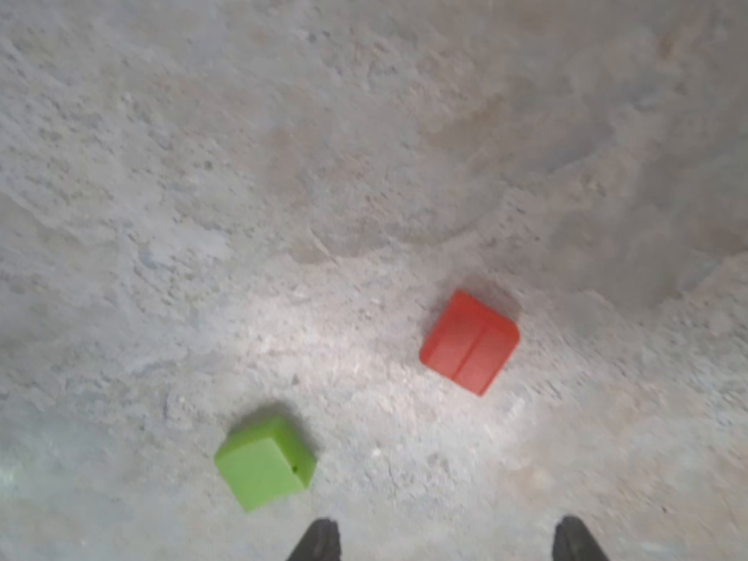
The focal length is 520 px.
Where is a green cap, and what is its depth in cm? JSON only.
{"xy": [263, 465], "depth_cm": 12.7}
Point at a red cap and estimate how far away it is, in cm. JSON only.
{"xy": [469, 341], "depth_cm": 11.4}
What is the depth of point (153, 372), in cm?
13.1
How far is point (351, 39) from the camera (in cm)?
10.4
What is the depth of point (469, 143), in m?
0.109
